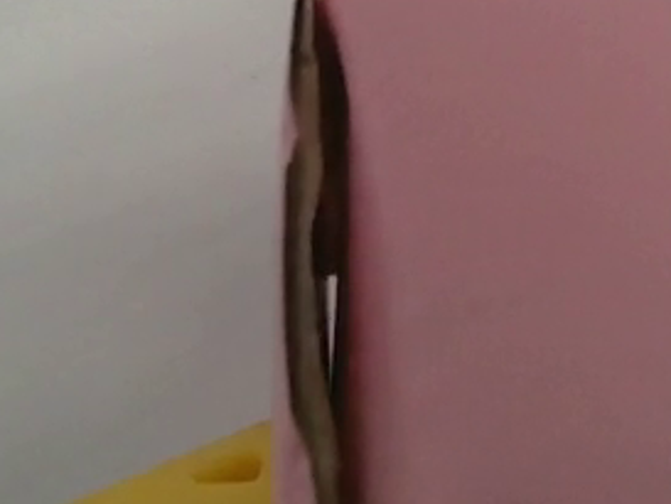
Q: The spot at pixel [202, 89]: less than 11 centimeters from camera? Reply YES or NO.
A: NO.
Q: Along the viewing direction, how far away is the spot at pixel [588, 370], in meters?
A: Approximately 0.070 meters.
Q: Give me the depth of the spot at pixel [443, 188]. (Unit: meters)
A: Approximately 0.078 meters.
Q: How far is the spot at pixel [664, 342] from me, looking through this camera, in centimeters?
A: Approximately 7.1 centimeters.
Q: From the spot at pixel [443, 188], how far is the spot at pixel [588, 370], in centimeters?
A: Approximately 1.8 centimeters.
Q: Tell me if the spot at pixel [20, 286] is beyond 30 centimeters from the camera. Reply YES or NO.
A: NO.
